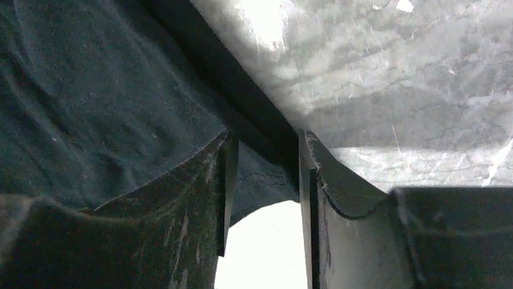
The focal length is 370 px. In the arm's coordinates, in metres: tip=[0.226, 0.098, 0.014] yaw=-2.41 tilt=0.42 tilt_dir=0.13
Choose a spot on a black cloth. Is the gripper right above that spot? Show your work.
Black cloth: pixel (86, 82)
Spot straight below the gripper: (272, 131)
Error right in the image ≈ -0.089 m
Error up in the image ≈ 0.007 m
Image right, in the arm's axes = (cos(yaw), sin(yaw)) = (cos(-2.41), sin(-2.41)) = (-0.744, -0.668)
Image up, in the arm's axes = (-sin(yaw), cos(yaw)) = (0.668, -0.744)
Move = error right × image right + error up × image up = -0.089 × (-0.744, -0.668) + 0.007 × (0.668, -0.744) = (0.071, 0.054) m
New position = tip + move = (0.226, 0.098) + (0.071, 0.054) = (0.297, 0.152) m
Distance to move = √(0.071² + 0.054²) = 0.089 m
Lined up (within 0.02 m)? 0.089 ≥ 0.02, so no
